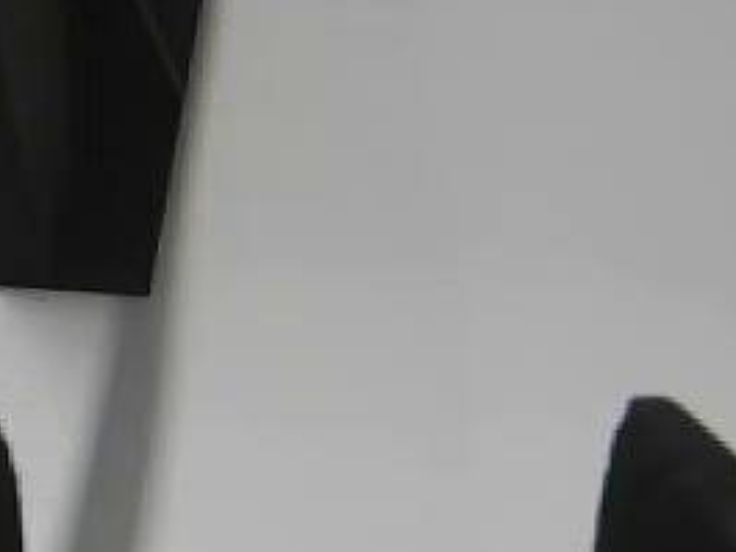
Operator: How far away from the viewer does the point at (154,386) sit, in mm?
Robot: About 394 mm
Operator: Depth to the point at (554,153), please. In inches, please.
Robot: About 17.9 in
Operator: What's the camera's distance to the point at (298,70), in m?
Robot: About 0.470 m
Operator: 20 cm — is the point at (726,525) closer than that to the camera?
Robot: Yes
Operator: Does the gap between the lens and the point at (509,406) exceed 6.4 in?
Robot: Yes
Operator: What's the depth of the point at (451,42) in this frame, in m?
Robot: About 0.481 m
